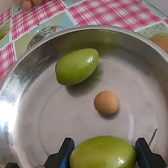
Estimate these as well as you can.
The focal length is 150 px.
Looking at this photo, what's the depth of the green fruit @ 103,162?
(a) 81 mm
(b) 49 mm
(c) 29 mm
a
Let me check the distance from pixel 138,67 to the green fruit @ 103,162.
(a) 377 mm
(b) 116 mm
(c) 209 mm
b
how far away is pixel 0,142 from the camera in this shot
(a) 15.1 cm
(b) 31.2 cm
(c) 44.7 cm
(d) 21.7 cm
a
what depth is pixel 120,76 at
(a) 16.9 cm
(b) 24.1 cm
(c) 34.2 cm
a
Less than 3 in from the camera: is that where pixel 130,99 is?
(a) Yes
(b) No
b
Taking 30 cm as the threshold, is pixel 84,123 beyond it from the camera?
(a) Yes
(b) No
b
